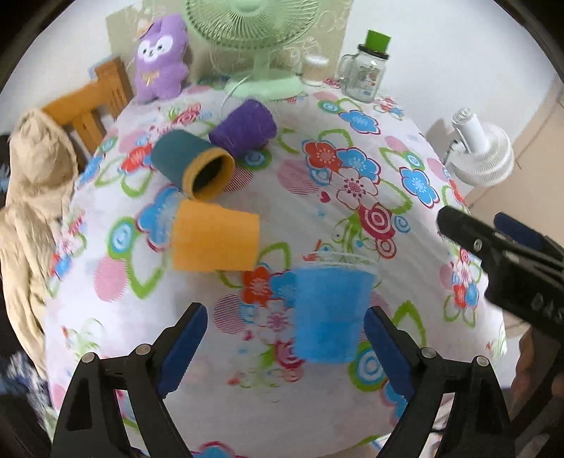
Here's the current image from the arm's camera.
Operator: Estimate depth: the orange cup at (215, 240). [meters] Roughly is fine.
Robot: 0.16
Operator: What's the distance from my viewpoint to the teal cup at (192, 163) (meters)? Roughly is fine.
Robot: 0.20
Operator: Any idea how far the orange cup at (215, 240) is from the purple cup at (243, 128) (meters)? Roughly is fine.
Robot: 0.16
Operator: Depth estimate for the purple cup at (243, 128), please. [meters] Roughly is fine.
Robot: 0.24
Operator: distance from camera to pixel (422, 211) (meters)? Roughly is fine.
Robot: 0.27
